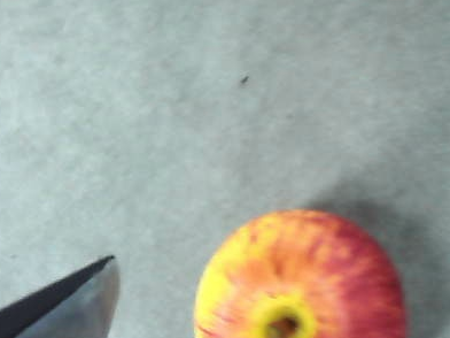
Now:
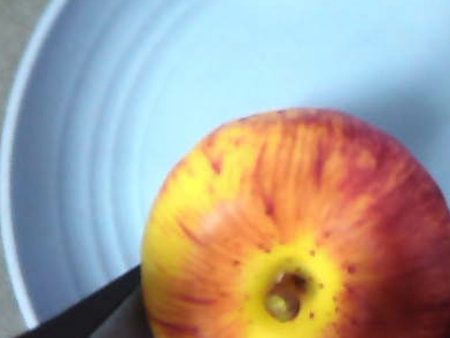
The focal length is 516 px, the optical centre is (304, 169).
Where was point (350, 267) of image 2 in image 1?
moved
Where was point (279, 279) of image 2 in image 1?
moved
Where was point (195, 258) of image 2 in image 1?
moved
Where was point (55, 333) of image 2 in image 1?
on the gripper
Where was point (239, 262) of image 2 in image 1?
moved
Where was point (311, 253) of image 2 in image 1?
moved
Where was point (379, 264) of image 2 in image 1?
moved
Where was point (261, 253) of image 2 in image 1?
moved
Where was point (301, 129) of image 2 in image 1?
moved
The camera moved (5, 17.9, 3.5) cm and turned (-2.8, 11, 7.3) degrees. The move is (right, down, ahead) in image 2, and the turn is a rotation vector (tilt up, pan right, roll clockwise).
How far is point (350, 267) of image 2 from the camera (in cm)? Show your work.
Match in image 1: it moved, so can't triangulate
Depth by eye ≈ 9.2 cm
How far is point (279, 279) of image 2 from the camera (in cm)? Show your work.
Match in image 1: it moved, so can't triangulate
Depth by eye ≈ 9.3 cm
